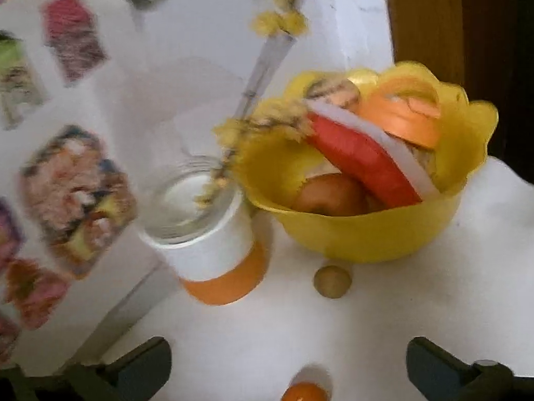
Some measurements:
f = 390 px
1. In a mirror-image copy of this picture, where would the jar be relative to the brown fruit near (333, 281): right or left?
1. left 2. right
2
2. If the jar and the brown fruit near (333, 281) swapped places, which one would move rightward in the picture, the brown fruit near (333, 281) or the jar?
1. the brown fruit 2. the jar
2
